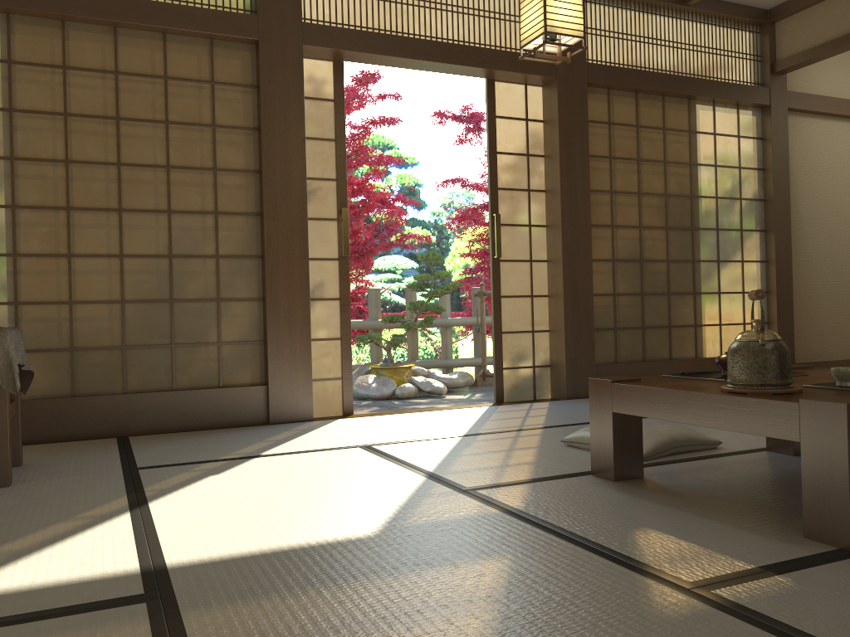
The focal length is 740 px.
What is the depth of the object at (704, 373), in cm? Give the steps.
Edges: (682, 373), (720, 371)
True size ≈ 14.2 cm
Size in pixels = √((720 − 682)² + (373 − 371)²) = 38 px
Depth = focal length × true size ÷ size in pixels = 740 × 14.2 ÷ 38 = 276.5 cm
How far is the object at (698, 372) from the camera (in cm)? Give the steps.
Edges: (681, 373), (721, 371)
True size ≈ 14.9 cm
Size in pixels = √((721 − 681)² + (373 − 371)²) = 40 px
Depth = focal length × true size ÷ size in pixels = 740 × 14.9 ÷ 40 = 275.6 cm
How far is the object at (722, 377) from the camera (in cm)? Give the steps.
Edges: (662, 375), (805, 375)
True size ≈ 52.0 cm
Size in pixels = 805 − 662 = 143 px
Depth = focal length × true size ÷ size in pixels = 740 × 52.0 ÷ 143 = 269.1 cm
